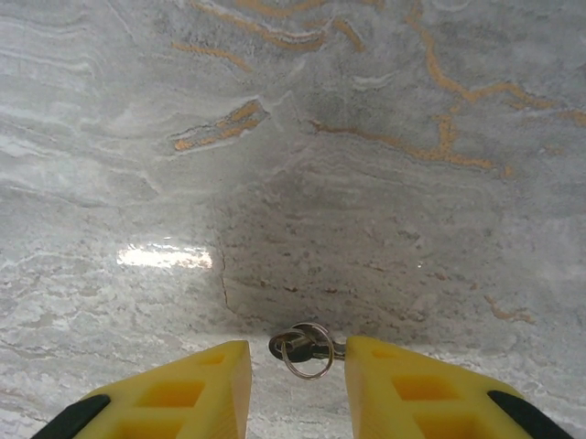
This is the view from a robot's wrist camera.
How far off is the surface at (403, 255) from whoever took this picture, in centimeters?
approximately 9.2 centimeters
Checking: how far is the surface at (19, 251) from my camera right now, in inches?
approximately 3.9 inches
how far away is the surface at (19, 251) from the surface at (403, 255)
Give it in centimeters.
approximately 10.6 centimeters
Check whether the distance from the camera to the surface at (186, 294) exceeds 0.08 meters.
yes
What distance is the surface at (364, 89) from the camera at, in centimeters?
approximately 8.0 centimeters
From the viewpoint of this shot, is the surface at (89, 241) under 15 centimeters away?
yes
